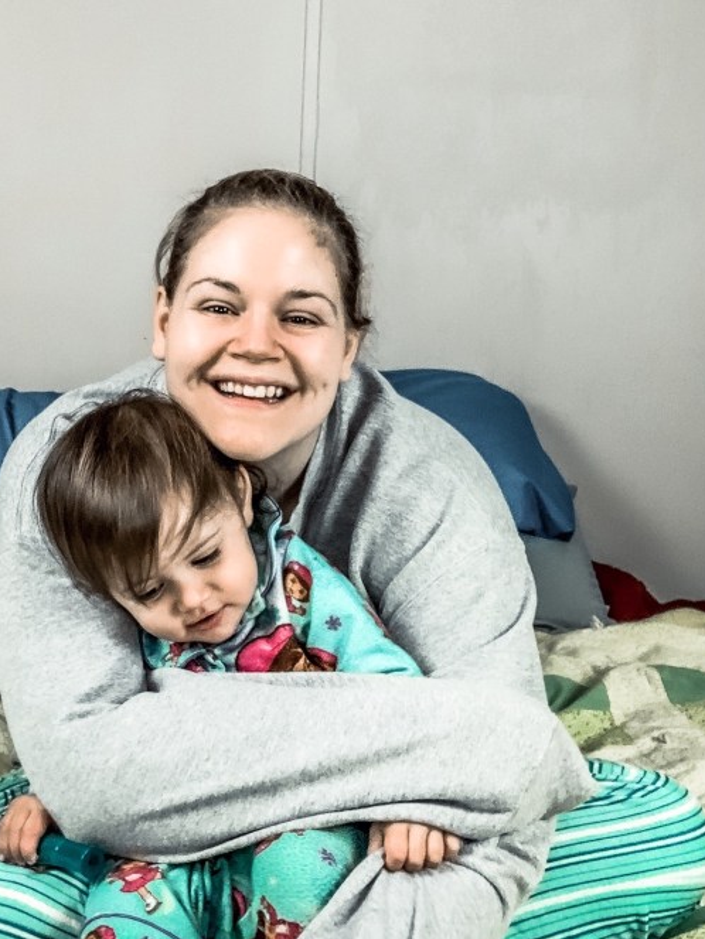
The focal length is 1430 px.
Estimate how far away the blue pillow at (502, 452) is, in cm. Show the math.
Edge pixels: (414, 368), (567, 541)
Real size ≈ 40.3 cm
Apparent size = √((567 − 414)² + (541 − 368)²) = 231 px
Distance from the camera = focal length × real size ÷ apparent size = 1430 × 40.3 ÷ 231 = 249.5 cm
